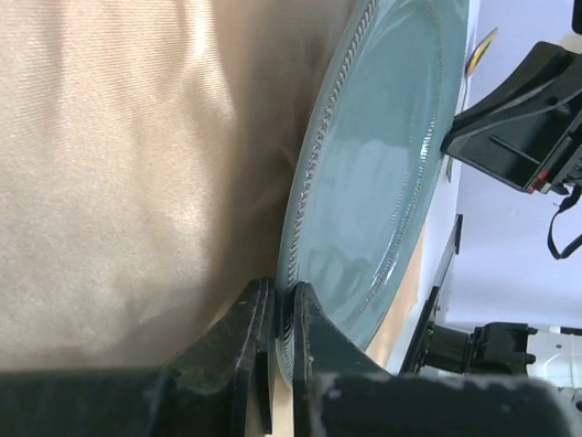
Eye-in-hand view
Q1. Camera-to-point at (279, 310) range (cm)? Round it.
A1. About 11 cm.

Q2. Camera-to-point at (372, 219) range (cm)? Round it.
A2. About 24 cm.

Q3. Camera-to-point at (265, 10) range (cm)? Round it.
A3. About 14 cm.

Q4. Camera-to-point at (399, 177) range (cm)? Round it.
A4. About 27 cm.

